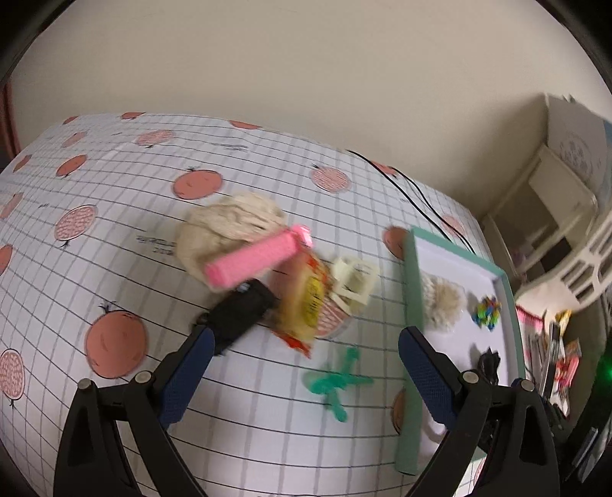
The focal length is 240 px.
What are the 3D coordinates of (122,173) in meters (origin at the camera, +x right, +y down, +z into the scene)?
(-0.268, -0.132, 0.250)

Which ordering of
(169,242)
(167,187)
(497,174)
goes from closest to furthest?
(169,242) → (167,187) → (497,174)

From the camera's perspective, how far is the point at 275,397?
0.542ft

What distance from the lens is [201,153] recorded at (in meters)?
0.311

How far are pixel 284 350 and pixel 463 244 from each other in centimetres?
38.0

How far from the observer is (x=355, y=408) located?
0.174 meters

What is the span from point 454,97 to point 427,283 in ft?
1.304

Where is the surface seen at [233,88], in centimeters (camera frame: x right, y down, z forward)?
(-14.6, -35.5, 36.5)

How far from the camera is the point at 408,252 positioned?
0.919 ft

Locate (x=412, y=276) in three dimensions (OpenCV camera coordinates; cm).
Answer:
(12.4, 1.6, 25.3)

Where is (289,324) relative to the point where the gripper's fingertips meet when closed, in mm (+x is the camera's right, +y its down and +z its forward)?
(-11, 9, 35)

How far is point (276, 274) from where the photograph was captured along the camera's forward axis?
0.755ft

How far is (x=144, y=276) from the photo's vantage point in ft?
0.615

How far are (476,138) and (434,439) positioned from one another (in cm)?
56.1

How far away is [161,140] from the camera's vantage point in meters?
0.312

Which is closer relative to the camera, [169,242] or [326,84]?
[169,242]

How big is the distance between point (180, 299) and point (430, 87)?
0.533 m

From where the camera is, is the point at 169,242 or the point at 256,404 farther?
the point at 169,242

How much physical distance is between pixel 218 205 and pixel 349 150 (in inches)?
13.07

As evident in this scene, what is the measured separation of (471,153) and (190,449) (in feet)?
2.209

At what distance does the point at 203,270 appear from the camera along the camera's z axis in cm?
19.5

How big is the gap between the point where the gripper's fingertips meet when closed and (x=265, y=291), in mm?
67

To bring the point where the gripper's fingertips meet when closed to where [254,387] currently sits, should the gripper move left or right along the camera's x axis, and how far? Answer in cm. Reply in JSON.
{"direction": "left", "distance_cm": 4.0}

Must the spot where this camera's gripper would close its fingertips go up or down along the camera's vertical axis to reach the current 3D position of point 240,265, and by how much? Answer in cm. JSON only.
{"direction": "up", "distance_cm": 3.3}

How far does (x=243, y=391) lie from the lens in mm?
161

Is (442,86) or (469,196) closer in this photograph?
(442,86)

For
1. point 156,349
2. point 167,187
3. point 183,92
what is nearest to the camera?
point 156,349
